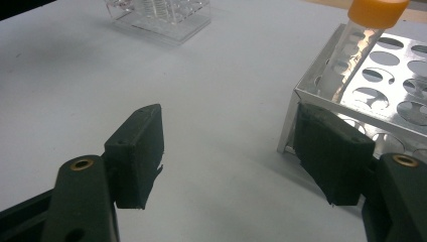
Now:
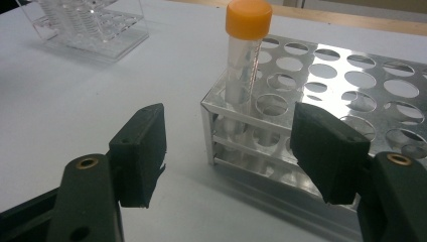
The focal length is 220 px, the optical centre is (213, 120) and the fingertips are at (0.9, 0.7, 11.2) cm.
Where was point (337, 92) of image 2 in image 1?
out of view
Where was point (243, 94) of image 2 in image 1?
[339, 84]
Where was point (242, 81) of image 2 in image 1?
[343, 71]
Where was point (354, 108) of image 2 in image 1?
out of view
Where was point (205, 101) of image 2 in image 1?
[298, 88]
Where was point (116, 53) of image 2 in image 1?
[181, 36]
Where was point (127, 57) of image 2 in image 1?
[190, 41]
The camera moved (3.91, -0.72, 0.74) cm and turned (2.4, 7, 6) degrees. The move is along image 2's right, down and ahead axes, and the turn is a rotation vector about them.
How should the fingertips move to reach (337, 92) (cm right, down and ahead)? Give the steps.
Match in image 1: out of view, so can't triangulate
Depth ≈ 13.7 cm
Right of the camera = (x - centre x) * depth / focal length = (337 - 213) * 13.7 / 220 = 7.7 cm
Down from the camera = (y - centre y) * depth / focal length = (92 - 120) * 13.7 / 220 = -1.7 cm
From the fingertips = (right, down, depth) - fingertips = (7.7, -1.7, 13.7) - (0.9, 0.7, 11.2) = (6.8, -2.4, 2.5) cm
If I closed now, would that point be between the fingertips? no
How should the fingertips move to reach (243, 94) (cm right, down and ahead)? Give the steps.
Match in image 1: (339, 84)
Lens distortion: small
With the camera's turn undone = (339, 84) rotated by (-2.4, -7, -6) degrees = (301, 84)
Parallax in x = 301 - 243 = 58 px
Pixels from centre = 301 - 213 = 88 px
Depth = (focal length * move right - pixels from centre * move ahead) / parallax = (220 * 3.91 - 88 * 0.74) / 58 = (860.2 - 65.12) / 58 = 795.08 / 58 = 13.7 cm
Right of the camera = (x - centre x) * depth / focal length = (243 - 213) * 13.7 / 220 = 1.9 cm
Down from the camera = (y - centre y) * depth / focal length = (94 - 120) * 13.7 / 220 = -1.6 cm
From the fingertips = (right, down, depth) - fingertips = (1.9, -1.6, 13.7) - (0.9, 0.7, 11.2) = (1.0, -2.3, 2.5) cm
If I closed now, would that point be between the fingertips? no
